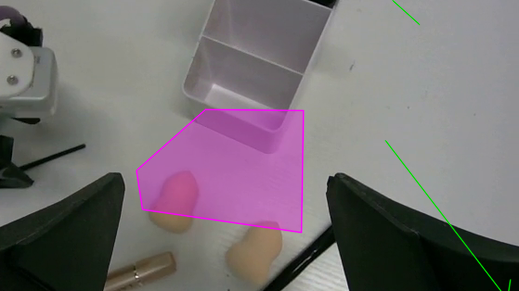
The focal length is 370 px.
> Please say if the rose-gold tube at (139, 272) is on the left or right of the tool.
left
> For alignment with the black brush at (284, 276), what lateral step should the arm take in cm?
5 right
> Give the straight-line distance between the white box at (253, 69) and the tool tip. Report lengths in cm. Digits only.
19
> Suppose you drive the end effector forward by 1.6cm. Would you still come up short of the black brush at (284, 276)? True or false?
True
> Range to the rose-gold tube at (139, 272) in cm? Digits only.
32
